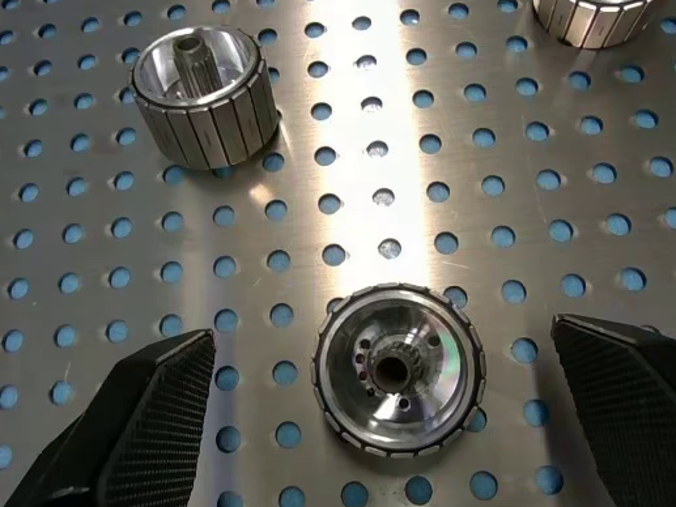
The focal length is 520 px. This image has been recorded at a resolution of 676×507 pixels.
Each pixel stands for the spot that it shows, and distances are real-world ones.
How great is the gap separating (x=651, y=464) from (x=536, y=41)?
0.128 m

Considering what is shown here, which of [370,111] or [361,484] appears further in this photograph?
[370,111]

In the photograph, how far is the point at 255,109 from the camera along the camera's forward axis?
138mm

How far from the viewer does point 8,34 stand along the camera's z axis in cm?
18.1

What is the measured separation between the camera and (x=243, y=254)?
13.8 cm

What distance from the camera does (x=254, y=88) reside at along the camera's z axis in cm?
13.4

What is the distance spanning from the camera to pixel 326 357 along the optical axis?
11.3 centimetres

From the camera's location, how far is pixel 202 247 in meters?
0.140

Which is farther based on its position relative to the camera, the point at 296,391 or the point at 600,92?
the point at 600,92

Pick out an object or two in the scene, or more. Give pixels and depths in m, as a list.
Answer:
- upright roller (400, 365): 0.115 m

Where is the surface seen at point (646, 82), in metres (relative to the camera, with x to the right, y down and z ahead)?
(0.089, -0.049, 0.149)

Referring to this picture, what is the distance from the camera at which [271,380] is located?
12.4 centimetres

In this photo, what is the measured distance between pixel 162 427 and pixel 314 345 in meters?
0.054

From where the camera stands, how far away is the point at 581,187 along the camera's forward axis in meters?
0.137

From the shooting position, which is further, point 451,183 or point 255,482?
point 451,183

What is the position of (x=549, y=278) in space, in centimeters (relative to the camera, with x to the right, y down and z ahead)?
(5.2, 0.6, 12.7)

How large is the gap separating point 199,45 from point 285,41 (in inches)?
1.41
